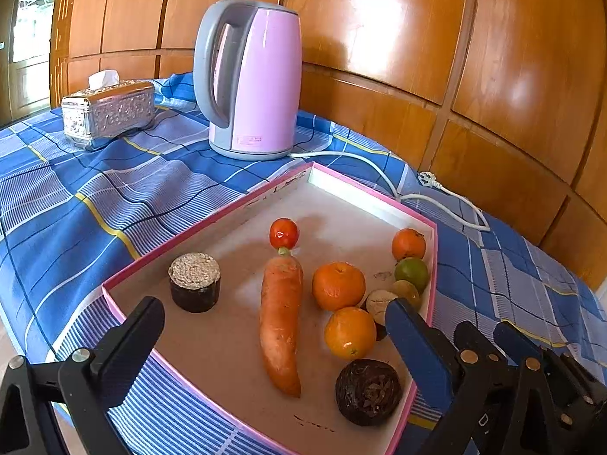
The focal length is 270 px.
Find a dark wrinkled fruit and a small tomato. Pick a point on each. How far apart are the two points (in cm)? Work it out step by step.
Dark wrinkled fruit: pixel (368, 392), depth ≈ 11.9 cm
Small tomato: pixel (284, 233), depth ≈ 22.6 cm
Difference across the image ≈ 9.6 cm
Depth difference = 22.6 - 11.9 = 10.7 cm
Distance = sqrt(difference across the image^2 + depth difference^2) = sqrt(9.6^2 + 10.7^2) = 14.4 cm
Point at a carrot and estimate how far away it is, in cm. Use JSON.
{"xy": [281, 321], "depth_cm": 15.4}
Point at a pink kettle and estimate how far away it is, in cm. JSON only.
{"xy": [255, 79], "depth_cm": 33.2}
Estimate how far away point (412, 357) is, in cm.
7.6
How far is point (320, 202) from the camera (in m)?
0.326
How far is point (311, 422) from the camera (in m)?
0.121
